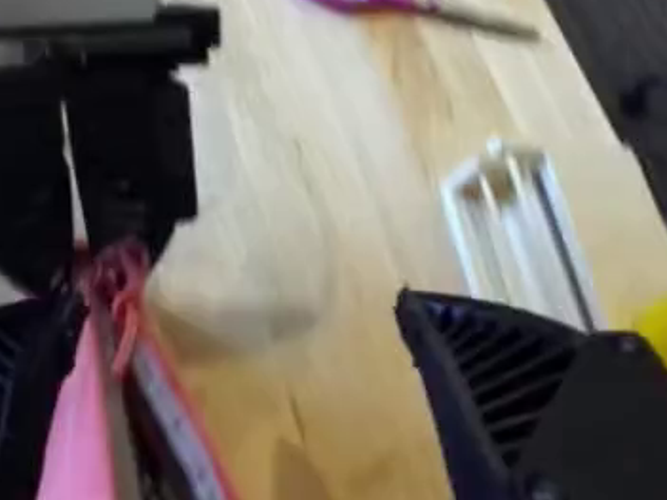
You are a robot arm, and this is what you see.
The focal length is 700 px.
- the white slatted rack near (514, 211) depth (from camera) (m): 0.45
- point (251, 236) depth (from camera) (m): 0.40
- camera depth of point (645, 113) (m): 2.04
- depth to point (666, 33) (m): 2.26
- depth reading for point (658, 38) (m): 2.23
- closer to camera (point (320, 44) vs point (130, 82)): point (130, 82)
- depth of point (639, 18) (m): 2.25
